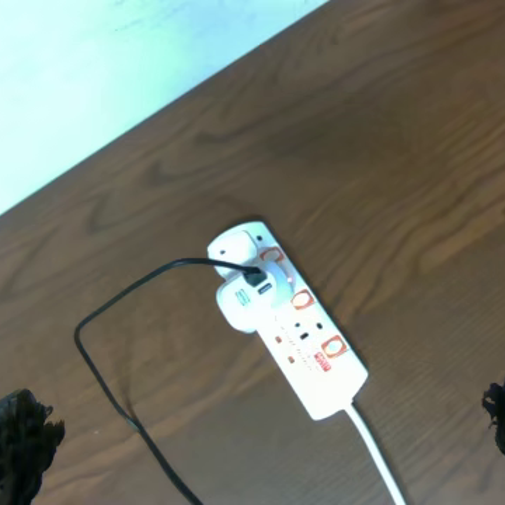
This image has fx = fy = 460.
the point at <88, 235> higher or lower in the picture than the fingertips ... Higher.
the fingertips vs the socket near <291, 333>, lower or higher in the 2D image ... Lower.
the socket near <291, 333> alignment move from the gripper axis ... 32 millimetres right, 180 millimetres down.
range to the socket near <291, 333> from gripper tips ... 343 millimetres.
